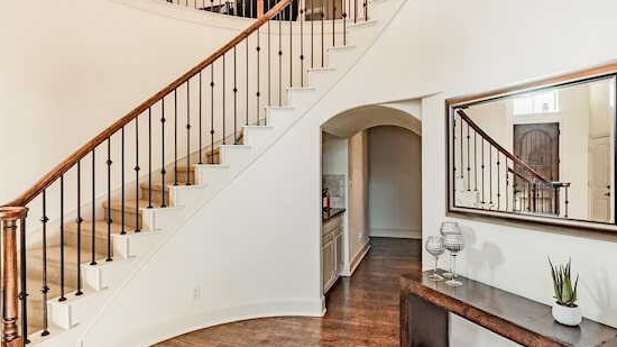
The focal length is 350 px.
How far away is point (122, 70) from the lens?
3723mm

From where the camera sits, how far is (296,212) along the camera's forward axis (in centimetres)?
341

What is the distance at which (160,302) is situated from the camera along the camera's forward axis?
2869mm

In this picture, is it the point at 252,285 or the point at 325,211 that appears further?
the point at 325,211

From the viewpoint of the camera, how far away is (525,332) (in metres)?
1.65

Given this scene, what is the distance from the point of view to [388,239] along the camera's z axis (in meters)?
6.89

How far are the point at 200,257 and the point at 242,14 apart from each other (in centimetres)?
318

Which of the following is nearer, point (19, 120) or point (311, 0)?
point (19, 120)

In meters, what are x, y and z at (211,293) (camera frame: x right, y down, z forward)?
(-0.85, 1.06, 3.16)

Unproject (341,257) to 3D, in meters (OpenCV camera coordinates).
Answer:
(0.43, 1.08, 4.53)

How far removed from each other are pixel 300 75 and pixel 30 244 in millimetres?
3211

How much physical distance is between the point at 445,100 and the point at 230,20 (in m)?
2.96

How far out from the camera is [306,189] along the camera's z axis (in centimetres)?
340

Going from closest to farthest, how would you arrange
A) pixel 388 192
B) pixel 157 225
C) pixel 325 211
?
pixel 157 225 < pixel 325 211 < pixel 388 192

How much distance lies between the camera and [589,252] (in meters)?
1.71

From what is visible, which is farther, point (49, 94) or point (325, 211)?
point (325, 211)

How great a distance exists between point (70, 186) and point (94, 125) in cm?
64

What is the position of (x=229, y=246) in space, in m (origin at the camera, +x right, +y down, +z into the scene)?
(-0.71, 0.66, 3.23)

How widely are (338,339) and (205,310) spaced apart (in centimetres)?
118

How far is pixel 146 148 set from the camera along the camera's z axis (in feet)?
12.8

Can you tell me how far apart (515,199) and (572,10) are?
3.46 feet

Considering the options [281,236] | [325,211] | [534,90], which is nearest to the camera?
[534,90]

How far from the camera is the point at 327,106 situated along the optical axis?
3335 mm
